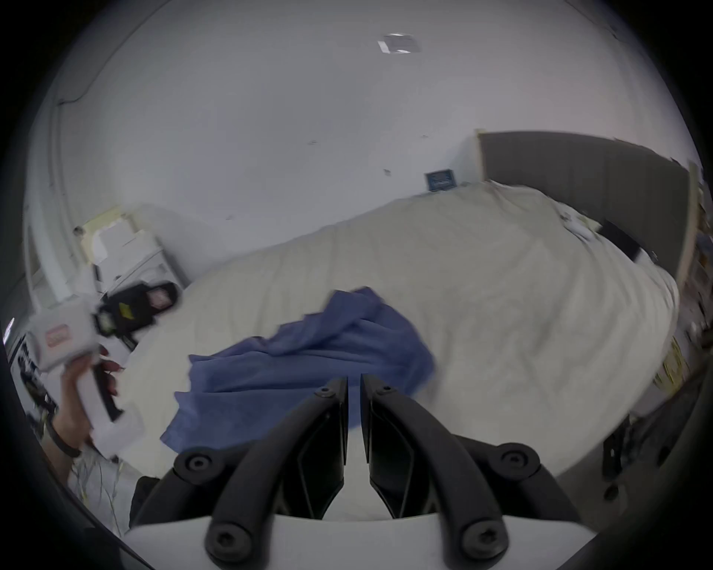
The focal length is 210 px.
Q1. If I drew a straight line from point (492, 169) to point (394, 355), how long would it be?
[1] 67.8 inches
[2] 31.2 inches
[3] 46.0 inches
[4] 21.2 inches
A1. [3] 46.0 inches

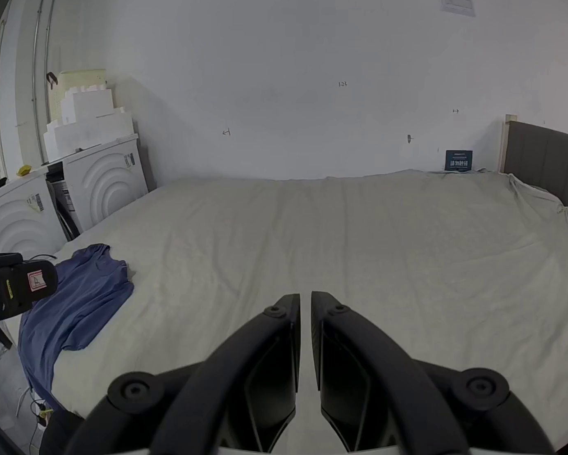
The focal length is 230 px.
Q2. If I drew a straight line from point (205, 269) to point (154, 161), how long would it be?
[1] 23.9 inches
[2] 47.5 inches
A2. [2] 47.5 inches

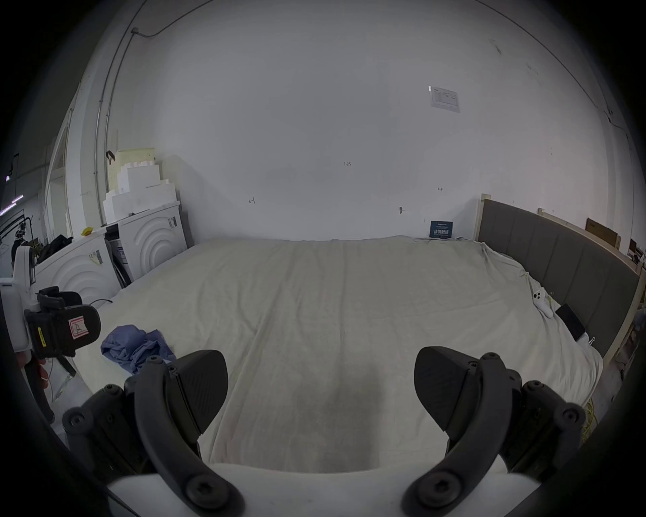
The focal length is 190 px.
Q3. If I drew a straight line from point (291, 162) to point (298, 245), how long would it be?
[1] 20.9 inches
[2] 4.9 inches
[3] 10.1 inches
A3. [1] 20.9 inches

